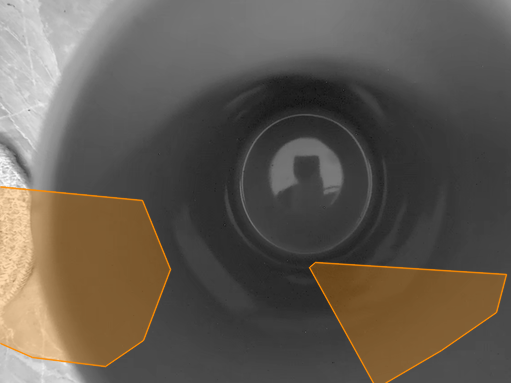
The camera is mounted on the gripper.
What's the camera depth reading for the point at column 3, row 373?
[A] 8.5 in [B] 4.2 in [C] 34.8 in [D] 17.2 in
[A]

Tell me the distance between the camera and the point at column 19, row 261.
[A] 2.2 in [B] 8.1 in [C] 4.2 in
[B]

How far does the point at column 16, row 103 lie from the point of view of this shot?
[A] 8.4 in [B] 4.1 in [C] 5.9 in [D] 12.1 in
[A]

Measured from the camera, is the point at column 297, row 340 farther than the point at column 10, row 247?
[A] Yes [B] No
[B]

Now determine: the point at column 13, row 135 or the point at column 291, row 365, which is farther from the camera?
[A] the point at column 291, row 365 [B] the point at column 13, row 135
[B]

